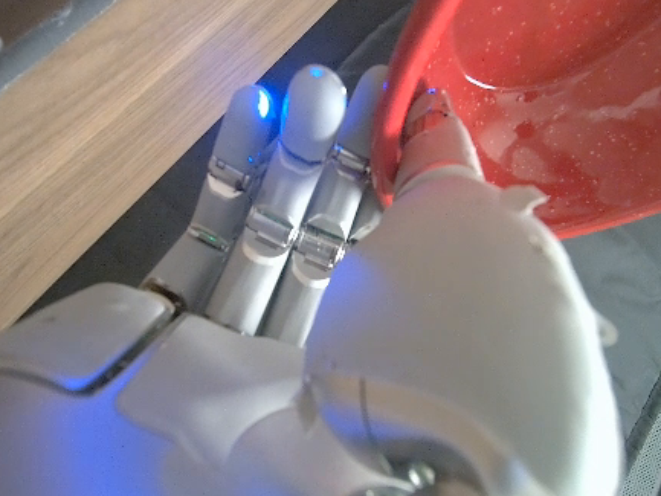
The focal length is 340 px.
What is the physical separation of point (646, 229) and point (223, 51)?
0.77 metres

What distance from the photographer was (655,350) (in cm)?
64.3

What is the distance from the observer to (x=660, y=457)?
1.11 m

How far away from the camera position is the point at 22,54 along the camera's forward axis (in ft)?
0.54

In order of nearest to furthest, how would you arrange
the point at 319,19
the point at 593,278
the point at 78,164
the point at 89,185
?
the point at 78,164, the point at 89,185, the point at 319,19, the point at 593,278

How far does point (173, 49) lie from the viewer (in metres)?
0.27

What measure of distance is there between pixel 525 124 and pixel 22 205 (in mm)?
325

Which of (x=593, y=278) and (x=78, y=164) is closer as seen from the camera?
(x=78, y=164)

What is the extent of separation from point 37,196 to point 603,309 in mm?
800

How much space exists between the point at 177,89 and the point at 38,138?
0.453 feet

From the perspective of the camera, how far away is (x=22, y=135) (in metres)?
0.20

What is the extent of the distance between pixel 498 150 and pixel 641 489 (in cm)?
145.5

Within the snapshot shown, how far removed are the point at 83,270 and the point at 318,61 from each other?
1.380 ft

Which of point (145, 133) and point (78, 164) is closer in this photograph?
point (78, 164)

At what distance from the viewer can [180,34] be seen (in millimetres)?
268

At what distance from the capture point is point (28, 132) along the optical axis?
7.90 inches

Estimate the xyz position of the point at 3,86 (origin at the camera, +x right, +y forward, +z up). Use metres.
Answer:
(-0.171, 0.169, 0.078)

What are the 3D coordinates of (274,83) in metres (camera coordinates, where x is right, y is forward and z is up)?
(-0.084, 0.495, 0.220)

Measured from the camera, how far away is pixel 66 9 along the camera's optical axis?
0.17 metres

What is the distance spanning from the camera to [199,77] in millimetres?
339

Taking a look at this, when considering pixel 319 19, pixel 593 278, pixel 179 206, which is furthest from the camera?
pixel 593 278

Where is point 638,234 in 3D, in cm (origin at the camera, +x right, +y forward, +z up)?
(55.4, 65.7, 2.1)

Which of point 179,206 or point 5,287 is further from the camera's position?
point 179,206
